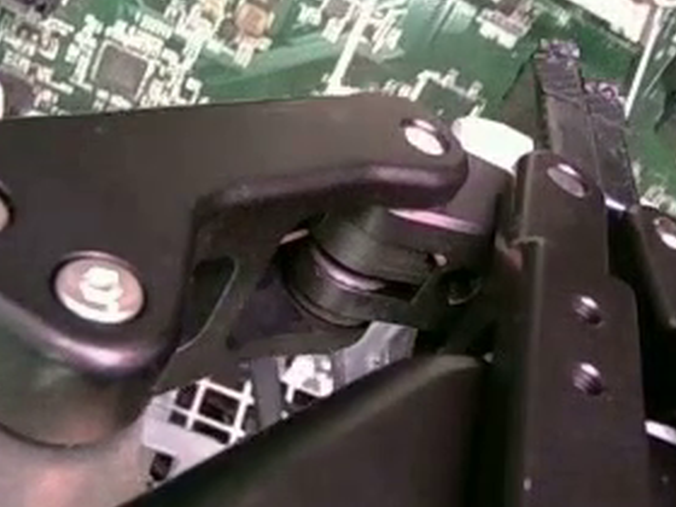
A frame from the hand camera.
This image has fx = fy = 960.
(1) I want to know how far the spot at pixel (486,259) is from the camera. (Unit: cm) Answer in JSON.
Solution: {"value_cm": 11.3}
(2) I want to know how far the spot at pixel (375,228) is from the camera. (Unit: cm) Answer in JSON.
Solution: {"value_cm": 10.8}
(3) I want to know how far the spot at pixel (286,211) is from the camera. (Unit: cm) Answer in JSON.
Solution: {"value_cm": 9.9}
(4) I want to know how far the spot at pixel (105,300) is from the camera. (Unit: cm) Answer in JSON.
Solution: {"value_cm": 7.3}
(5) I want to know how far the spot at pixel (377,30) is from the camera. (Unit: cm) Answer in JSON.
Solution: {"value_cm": 22.8}
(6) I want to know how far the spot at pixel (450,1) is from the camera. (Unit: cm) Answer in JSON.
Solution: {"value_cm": 22.1}
